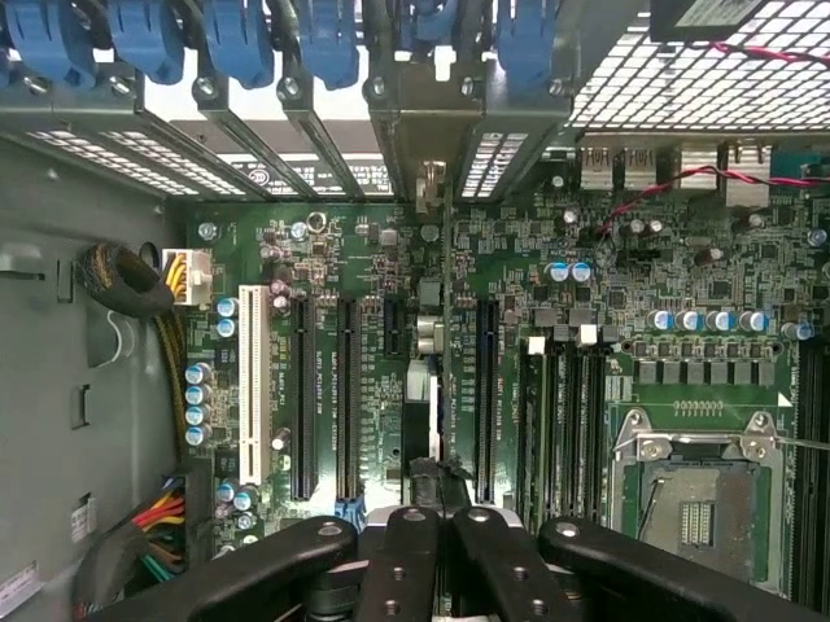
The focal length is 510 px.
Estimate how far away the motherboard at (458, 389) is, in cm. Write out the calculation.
Physical size ≈ 27.1 cm
Opposite edges: (191, 386), (800, 393)
Size in pixels = √((800 − 191)² + (393 − 386)²) = 609 px
Depth = focal length × physical size ÷ size in pixels = 510 × 27.1 ÷ 609 = 22.7 cm
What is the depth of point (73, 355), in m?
0.17
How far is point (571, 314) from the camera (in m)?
0.23
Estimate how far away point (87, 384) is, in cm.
17.7
